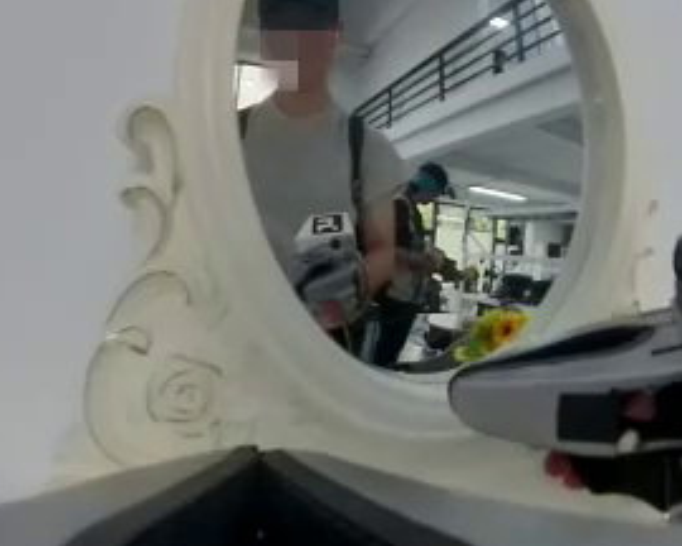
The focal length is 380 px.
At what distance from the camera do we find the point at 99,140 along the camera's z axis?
0.891ft

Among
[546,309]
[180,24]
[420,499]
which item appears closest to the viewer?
[420,499]

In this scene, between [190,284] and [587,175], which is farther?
[587,175]

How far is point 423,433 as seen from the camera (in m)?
0.353

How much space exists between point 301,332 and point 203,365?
0.082 metres

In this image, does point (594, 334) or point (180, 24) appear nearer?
point (594, 334)

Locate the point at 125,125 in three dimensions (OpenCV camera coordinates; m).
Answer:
(-0.160, -0.113, 0.246)

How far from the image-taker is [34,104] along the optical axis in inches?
10.12

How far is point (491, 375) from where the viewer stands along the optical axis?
0.166 meters

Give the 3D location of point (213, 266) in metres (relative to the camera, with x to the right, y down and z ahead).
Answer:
(-0.096, -0.005, 0.278)

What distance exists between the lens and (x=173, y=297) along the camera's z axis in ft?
0.902

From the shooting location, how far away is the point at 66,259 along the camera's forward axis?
0.275 m

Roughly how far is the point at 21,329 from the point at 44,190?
5.30 inches

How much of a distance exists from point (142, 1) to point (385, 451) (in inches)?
18.81

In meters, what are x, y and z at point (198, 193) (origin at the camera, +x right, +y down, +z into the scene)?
(-0.106, -0.060, 0.267)

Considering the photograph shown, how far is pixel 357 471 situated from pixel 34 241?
0.334 metres

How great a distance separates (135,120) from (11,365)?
0.880 feet

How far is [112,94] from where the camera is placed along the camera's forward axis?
27.0 cm

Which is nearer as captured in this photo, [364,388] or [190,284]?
[190,284]

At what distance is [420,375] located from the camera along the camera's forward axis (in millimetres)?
390

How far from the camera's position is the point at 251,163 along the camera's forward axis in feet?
0.951

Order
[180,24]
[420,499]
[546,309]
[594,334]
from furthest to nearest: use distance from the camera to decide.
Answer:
1. [546,309]
2. [180,24]
3. [594,334]
4. [420,499]

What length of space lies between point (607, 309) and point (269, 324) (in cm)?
39.6
